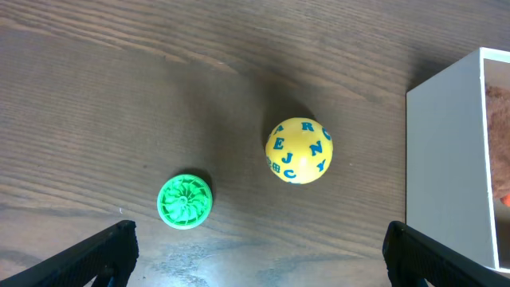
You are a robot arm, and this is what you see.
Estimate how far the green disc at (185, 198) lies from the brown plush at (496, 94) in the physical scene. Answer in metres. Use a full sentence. Measured in 3D, the distance from the brown plush at (496, 94) to the green disc at (185, 198) is 0.312m.
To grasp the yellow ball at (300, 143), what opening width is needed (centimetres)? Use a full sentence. The physical width of the yellow ball at (300, 143) comes out to 6.2cm.
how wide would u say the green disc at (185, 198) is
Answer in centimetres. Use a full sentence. The physical width of the green disc at (185, 198) comes out to 5.1cm.
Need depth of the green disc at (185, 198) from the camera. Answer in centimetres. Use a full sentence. The camera is separated from the green disc at (185, 198) by 24.7cm.
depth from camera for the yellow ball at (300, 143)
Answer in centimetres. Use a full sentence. From the lens, the yellow ball at (300, 143) is about 23.0cm away.
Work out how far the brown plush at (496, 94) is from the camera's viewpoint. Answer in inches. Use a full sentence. From the lens, the brown plush at (496, 94) is about 9.6in away.
